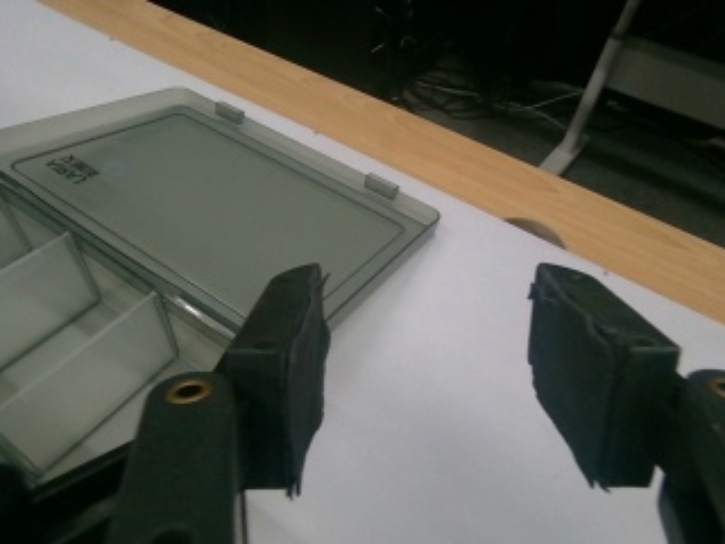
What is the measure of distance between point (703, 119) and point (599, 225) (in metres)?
1.299

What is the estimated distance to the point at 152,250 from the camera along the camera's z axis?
9.34 inches

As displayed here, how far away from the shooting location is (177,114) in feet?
1.041

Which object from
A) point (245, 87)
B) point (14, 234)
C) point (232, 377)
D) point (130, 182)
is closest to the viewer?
point (232, 377)

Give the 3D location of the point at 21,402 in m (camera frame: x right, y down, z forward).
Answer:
(-0.101, 0.039, 0.149)

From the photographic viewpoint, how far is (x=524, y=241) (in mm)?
276

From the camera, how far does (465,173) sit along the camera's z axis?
35.0 cm

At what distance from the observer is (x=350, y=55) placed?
1.426 meters

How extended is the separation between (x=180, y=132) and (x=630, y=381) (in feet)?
0.980

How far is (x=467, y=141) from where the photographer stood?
14.86 inches

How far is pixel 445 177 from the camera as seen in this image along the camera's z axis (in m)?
0.344

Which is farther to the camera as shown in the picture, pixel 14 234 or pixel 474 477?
pixel 14 234

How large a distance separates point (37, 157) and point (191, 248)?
9.9cm

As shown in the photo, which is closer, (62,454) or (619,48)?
(62,454)

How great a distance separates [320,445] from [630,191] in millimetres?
1541

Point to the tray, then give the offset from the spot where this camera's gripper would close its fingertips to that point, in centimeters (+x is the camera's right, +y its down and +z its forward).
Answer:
(7, 329), offset (-14.8, 1.5, 7.9)

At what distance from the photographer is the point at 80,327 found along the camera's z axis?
213 mm

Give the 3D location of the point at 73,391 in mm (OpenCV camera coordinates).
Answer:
(-95, 39, 165)
